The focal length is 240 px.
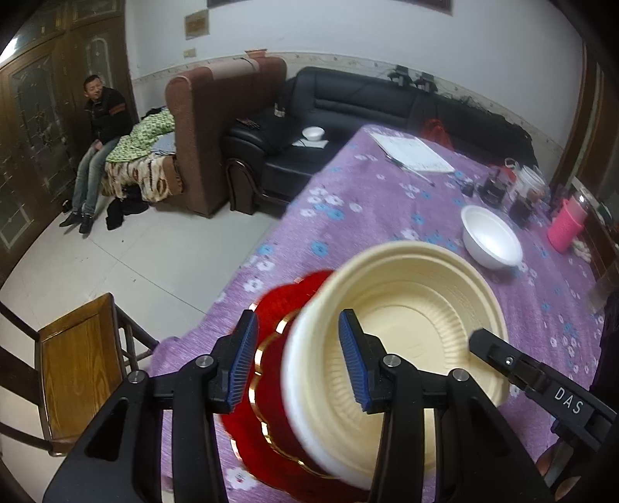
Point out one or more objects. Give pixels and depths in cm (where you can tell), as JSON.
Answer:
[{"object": "white foam bowl", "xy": [491, 242], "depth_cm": 31.4}, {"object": "cream ribbed bowl", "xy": [410, 310], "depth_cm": 16.1}, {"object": "wooden chair", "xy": [77, 368]}, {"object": "notebook", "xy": [414, 153], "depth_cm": 52.9}, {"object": "purple flowered tablecloth", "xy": [387, 217], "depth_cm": 34.8}, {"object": "white plate", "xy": [306, 406], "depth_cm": 9.4}]

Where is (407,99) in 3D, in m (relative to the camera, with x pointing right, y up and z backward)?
(0.675, 0.946, -1.121)

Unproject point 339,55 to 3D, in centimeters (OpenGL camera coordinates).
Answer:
(29.4, 140.5, -123.9)

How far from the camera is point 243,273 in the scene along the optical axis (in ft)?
0.863

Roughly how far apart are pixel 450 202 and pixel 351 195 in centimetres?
21.9

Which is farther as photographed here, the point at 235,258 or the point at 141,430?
the point at 235,258

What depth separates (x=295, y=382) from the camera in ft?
0.327

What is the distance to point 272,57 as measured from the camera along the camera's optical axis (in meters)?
1.286

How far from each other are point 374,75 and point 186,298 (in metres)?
1.831

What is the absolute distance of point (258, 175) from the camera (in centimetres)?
124.9

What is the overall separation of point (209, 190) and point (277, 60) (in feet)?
3.599

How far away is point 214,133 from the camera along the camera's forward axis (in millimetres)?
1115

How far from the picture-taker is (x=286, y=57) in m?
1.367

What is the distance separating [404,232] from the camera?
12.82 inches

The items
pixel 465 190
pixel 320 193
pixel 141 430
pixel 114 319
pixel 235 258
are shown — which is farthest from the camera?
pixel 235 258

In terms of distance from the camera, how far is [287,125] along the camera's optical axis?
1296 millimetres

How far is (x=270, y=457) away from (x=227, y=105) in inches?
55.19

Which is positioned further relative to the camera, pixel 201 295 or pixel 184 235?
pixel 184 235
